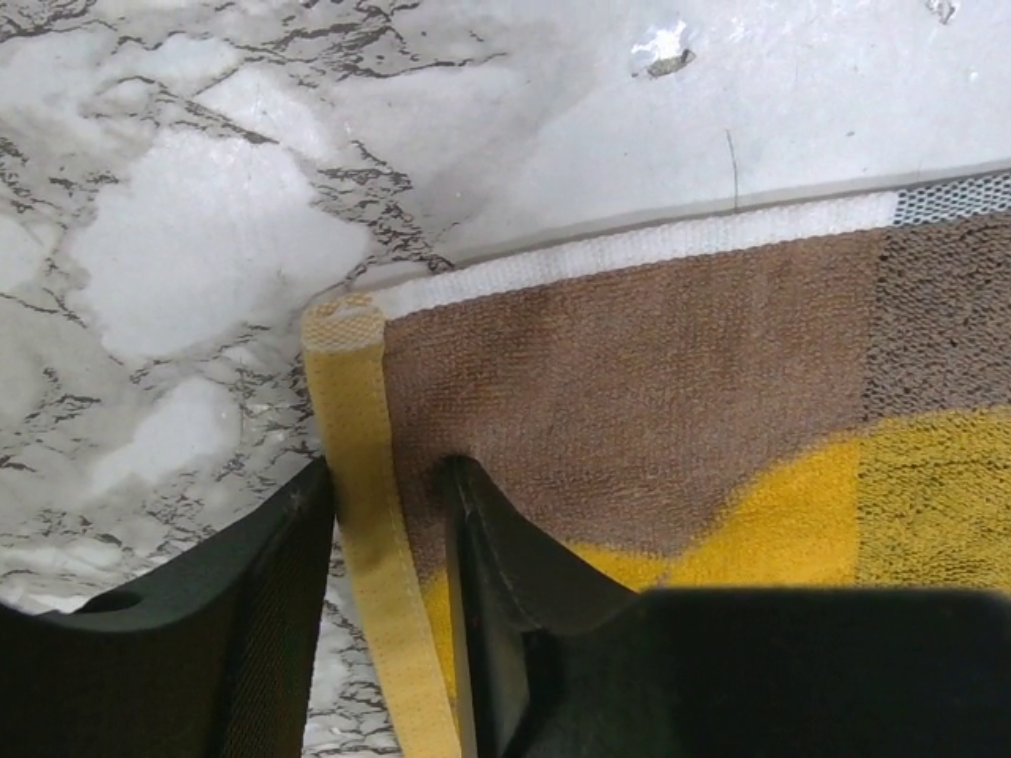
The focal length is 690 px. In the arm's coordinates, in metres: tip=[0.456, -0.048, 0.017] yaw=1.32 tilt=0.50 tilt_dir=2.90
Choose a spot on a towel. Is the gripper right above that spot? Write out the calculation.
Towel: pixel (762, 394)
Going straight down, the gripper lands at: (388, 472)
Offset right in the image: about 0.079 m
Offset up in the image: about 0.018 m
Image right, in the arm's axes = (cos(yaw), sin(yaw)) = (cos(1.32), sin(1.32)) = (0.248, 0.969)
Image up, in the arm's axes = (-sin(yaw), cos(yaw)) = (-0.969, 0.248)
Move = offset right * image right + offset up * image up = 0.079 * (0.248, 0.969) + 0.018 * (-0.969, 0.248) = (0.002, 0.081) m
Target = tip + move = (0.456, -0.048) + (0.002, 0.081) = (0.458, 0.033) m
Distance to move = sqrt(0.002^2 + 0.081^2) = 0.081 m
Lined up (within 0.02 m)? 0.081 >= 0.02, so no
